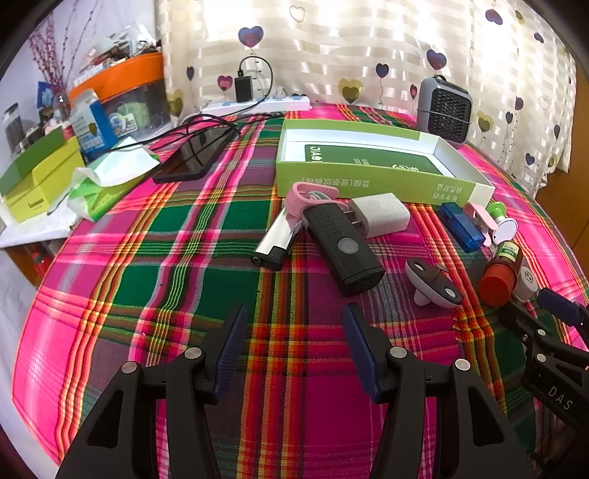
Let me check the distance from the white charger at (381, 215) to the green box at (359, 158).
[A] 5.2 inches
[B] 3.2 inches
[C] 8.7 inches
[A]
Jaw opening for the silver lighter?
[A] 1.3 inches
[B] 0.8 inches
[B]
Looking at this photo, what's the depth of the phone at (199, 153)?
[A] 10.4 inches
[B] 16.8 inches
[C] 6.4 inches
[A]
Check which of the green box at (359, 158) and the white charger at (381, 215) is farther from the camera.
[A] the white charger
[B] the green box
[B]
